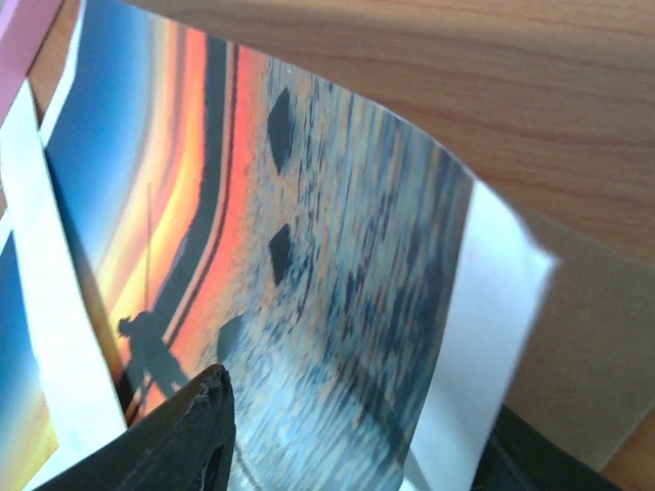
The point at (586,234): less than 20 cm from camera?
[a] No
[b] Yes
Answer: [b] Yes
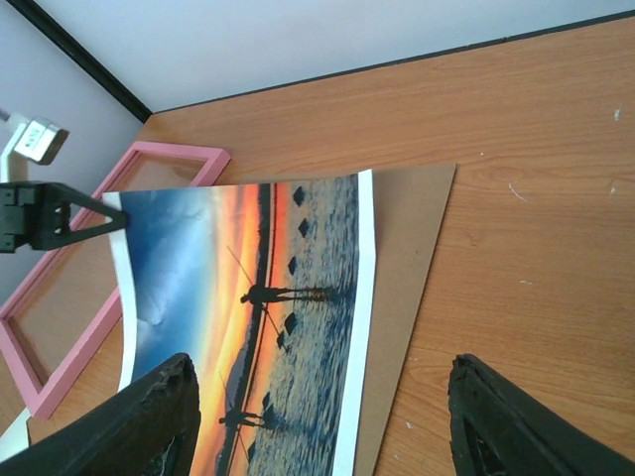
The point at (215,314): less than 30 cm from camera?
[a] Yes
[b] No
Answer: [b] No
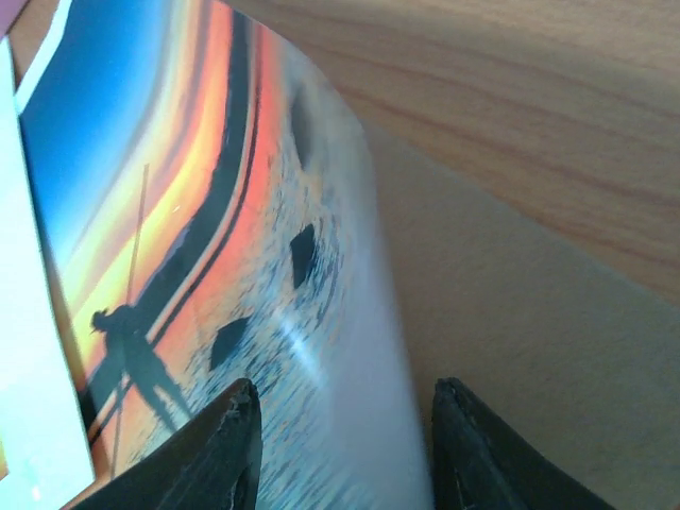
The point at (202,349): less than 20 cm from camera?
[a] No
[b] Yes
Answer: [b] Yes
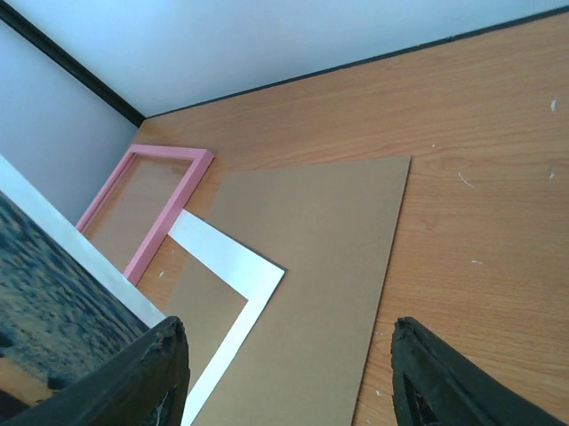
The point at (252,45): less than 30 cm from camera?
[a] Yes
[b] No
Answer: [b] No
